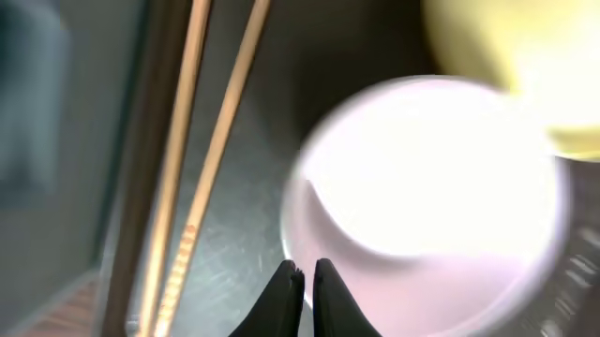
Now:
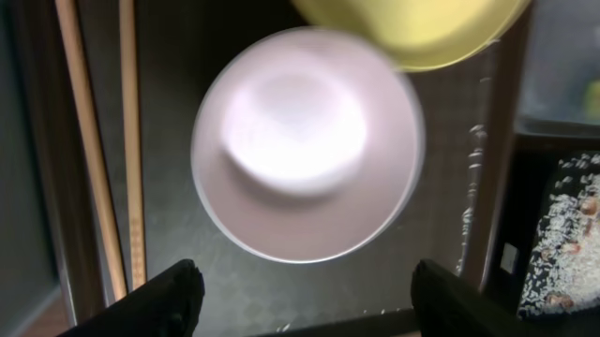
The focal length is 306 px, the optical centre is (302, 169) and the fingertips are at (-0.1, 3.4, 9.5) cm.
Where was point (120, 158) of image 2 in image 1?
[200, 158]
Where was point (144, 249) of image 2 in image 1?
[190, 258]
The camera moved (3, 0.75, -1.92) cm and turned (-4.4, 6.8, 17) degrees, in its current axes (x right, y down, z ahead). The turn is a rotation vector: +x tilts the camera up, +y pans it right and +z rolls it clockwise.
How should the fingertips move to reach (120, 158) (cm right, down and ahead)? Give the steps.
Same point in image 1: (200, 158)
Lens distortion: small
Corrected for the turn = (200, 158) rotated by (4.4, -6.8, -17) degrees = (156, 171)
Shift in x = 156 - 120 = 36 px
Pixels from centre = 156 - 302 = -146 px
Depth = (focal length * move right - pixels from centre * move ahead) / shift = (306 * 3 - (-146) * (-1.92)) / 36 = (918 - 280.32) / 36 = 637.68 / 36 = 17.7 cm
Right of the camera = (x - centre x) * depth / focal length = (120 - 302) * 17.7 / 306 = -10.5 cm
Down from the camera = (y - centre y) * depth / focal length = (158 - 169) * 17.7 / 306 = -0.6 cm
Offset = (right, down, depth) - fingertips = (-10.5, -0.6, 17.7) - (-0.1, 3.4, 9.5) = (-10.4, -4.0, 8.2) cm
Would closing now pinch that exact spot? no
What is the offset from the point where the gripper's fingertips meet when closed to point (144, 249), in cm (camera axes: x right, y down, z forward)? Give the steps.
Same point in image 1: (190, 258)
Lens distortion: small
Corrected for the turn = (190, 258) rotated by (4.4, -6.8, -17) degrees = (179, 271)
Shift in x = 179 - 144 = 35 px
Pixels from centre = 179 - 302 = -123 px
Depth = (focal length * move right - pixels from centre * move ahead) / shift = (306 * 3 - (-123) * (-1.92)) / 35 = (918 - 236.16) / 35 = 681.84 / 35 = 19.5 cm
Right of the camera ~ -10.2 cm
Down from the camera ~ 5.2 cm
Offset = (right, down, depth) - fingertips = (-10.2, 5.2, 19.5) - (-0.1, 3.4, 9.5) = (-10.1, 1.8, 10.0) cm
Would closing now pinch that exact spot? no
